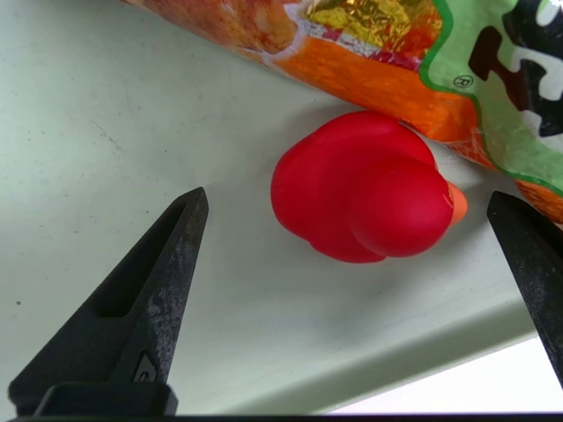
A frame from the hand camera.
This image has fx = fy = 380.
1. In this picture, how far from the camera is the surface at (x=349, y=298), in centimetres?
About 14.0 centimetres
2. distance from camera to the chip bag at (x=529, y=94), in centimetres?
About 6.6 centimetres
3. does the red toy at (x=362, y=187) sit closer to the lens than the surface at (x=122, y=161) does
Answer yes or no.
Yes
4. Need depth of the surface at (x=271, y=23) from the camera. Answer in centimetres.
About 7.8 centimetres
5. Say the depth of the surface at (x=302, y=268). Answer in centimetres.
About 13.8 centimetres
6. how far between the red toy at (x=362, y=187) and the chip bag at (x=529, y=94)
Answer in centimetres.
About 4.1 centimetres
